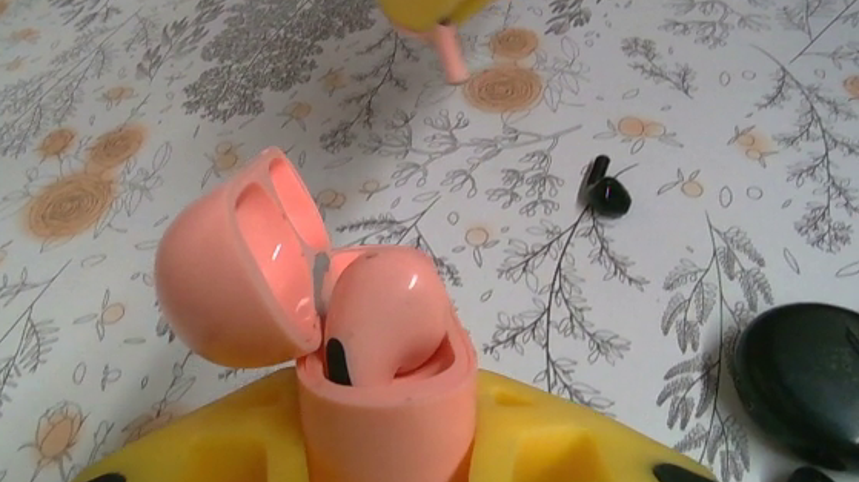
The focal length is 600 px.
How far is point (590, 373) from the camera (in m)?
0.19
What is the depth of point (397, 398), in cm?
6.1
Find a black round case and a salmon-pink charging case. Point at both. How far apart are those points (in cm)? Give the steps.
Black round case: at (805, 369), depth ≈ 16.7 cm
Salmon-pink charging case: at (380, 415), depth ≈ 6.0 cm
Difference in the image plane ≈ 12.4 cm
Depth difference = 16.7 - 6.0 = 10.7 cm
Total distance = √(difference in the image plane² + depth difference²) = √(12.4² + 10.7²) = 16.4 cm
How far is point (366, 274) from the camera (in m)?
0.07
